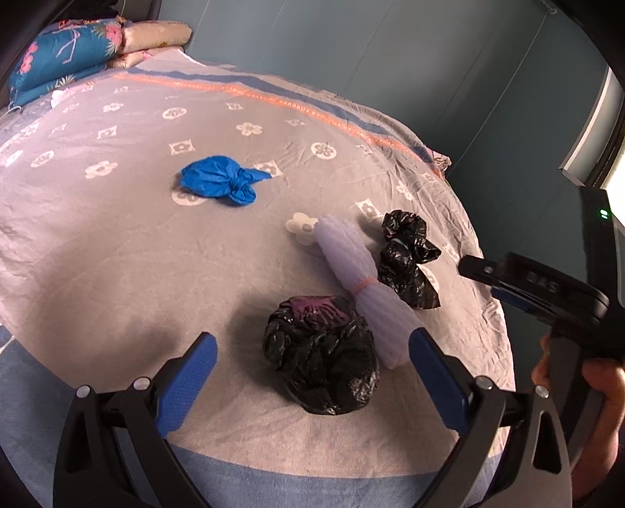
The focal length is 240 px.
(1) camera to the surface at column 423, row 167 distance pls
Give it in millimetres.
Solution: 478
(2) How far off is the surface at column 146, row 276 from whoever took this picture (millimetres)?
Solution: 152
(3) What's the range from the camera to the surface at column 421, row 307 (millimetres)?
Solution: 235
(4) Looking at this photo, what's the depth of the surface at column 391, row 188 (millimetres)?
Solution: 377
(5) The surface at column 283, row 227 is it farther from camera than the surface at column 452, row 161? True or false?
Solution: false
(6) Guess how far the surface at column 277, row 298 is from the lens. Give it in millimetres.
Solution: 188
